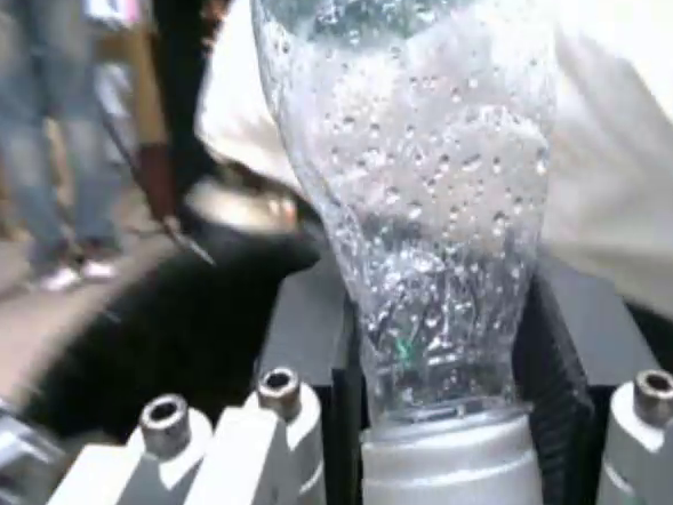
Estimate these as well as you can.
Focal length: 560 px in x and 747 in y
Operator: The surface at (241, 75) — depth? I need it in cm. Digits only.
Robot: 76.6
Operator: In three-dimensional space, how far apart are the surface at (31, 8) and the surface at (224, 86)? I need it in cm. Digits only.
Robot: 122.7
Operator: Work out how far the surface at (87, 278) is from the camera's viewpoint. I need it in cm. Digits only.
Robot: 185.7
